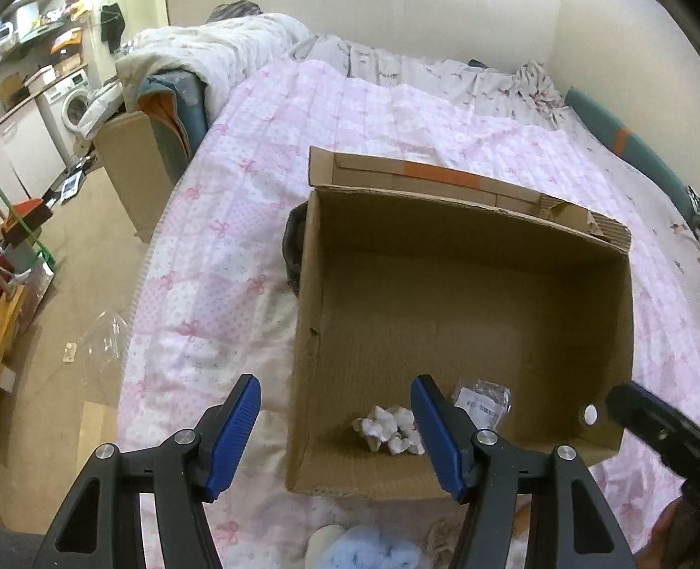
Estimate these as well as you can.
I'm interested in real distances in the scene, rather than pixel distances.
[INFO] Distance (pixel (x=459, y=385), pixel (x=568, y=420)): 5.6 in
[INFO] dist pixel (x=434, y=168) to pixel (x=171, y=421): 15.3 in
[INFO] camera depth of pixel (x=171, y=421): 7.9 in
